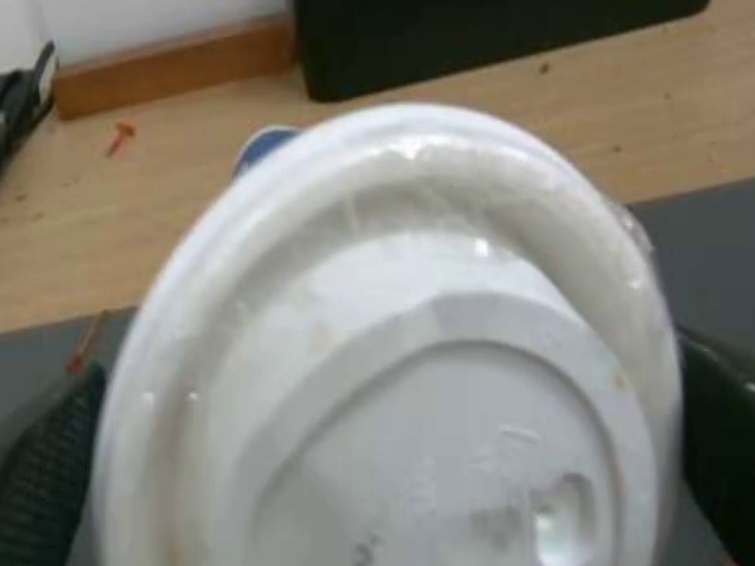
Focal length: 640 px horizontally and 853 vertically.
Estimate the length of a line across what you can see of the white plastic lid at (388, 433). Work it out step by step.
Real span ≈ 8.6 cm
Edge pixels: (98, 450), (677, 417)
Span in the image = √((677 - 98)² + (450 - 417)²) = 580 px
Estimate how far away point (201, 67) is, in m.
0.401
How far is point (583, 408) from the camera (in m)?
0.084
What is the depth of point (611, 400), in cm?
8.4
